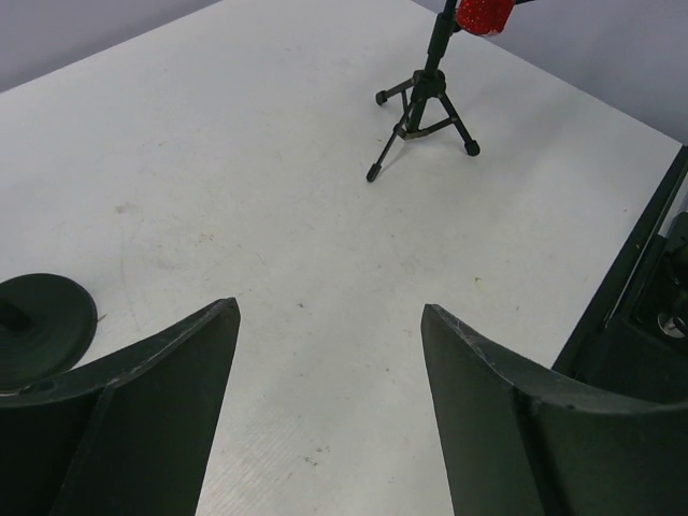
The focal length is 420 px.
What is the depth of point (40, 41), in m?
0.536
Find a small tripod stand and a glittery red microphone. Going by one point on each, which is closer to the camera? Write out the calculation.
Small tripod stand: at (428, 81), depth ≈ 46.8 cm
Glittery red microphone: at (471, 16), depth ≈ 32.4 cm
Depths: 32.4 < 46.8
Answer: glittery red microphone
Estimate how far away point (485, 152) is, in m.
0.558
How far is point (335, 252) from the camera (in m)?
0.452
